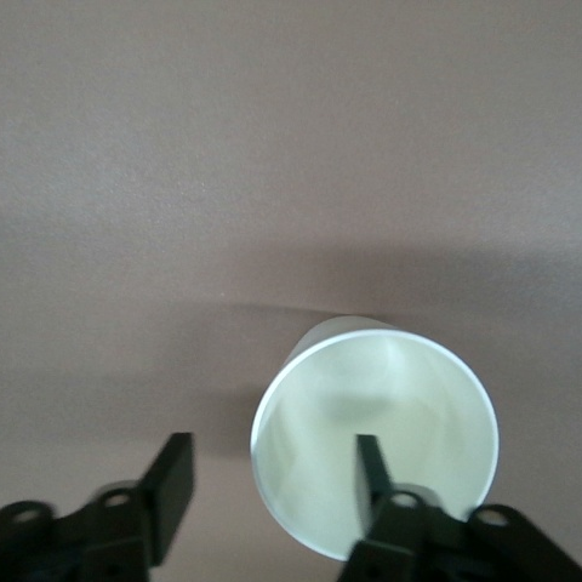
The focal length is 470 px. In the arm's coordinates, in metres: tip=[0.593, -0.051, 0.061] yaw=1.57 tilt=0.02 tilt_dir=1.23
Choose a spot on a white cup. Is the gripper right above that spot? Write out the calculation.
White cup: at (359, 376)
Going straight down, the gripper lands at: (272, 473)
Gap right in the image ≈ 0.039 m
Gap up in the image ≈ 0.017 m
Image right, in the arm's axes = (cos(yaw), sin(yaw)) = (cos(1.57), sin(1.57)) = (0.001, 1.000)
Image up, in the arm's axes = (-sin(yaw), cos(yaw)) = (-1.000, 0.001)
Move = gap right × image right + gap up × image up = 0.039 × (0.001, 1.000) + 0.017 × (-1.000, 0.001) = (-0.017, 0.039) m
Target = tip + move = (0.593, -0.051) + (-0.017, 0.039) = (0.576, -0.012) m
Length of the move = √((-0.017)² + 0.039²) = 0.043 m
Lined up (within 0.02 m)? 0.043 ≥ 0.02, so no
